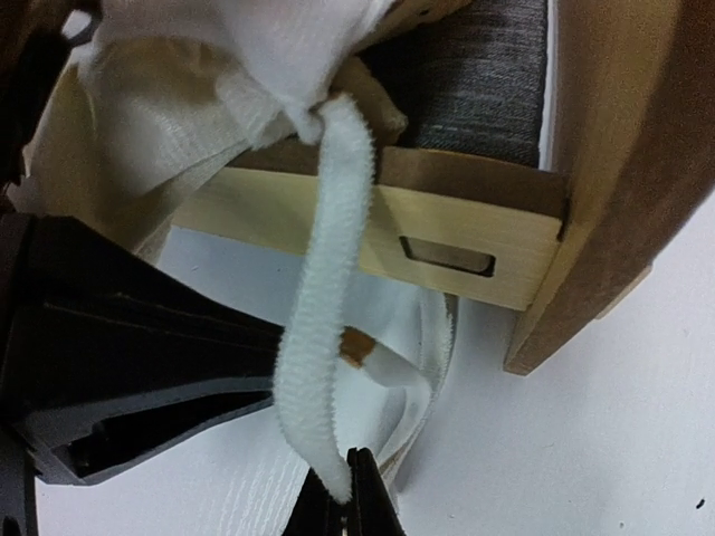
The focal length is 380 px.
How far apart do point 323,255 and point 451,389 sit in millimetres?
105

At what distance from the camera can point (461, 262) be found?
0.079 m

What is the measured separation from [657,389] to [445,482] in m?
0.094

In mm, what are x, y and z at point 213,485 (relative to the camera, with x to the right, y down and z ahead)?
(-64, 102, 154)

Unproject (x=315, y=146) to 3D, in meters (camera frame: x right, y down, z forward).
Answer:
(-0.007, -0.023, 0.071)

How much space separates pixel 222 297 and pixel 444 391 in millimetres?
119

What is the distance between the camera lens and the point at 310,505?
0.207ft

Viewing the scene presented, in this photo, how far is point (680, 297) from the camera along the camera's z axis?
0.405 ft

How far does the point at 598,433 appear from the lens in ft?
0.385

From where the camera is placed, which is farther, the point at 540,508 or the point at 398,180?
the point at 540,508

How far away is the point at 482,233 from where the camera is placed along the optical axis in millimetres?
66

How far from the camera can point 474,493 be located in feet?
0.407

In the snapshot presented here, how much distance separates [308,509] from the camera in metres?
0.062

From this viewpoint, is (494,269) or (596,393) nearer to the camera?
(494,269)

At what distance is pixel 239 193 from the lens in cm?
8.7

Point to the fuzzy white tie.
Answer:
(323,279)

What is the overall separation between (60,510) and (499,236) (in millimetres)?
298

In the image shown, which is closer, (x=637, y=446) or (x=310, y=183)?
(x=310, y=183)
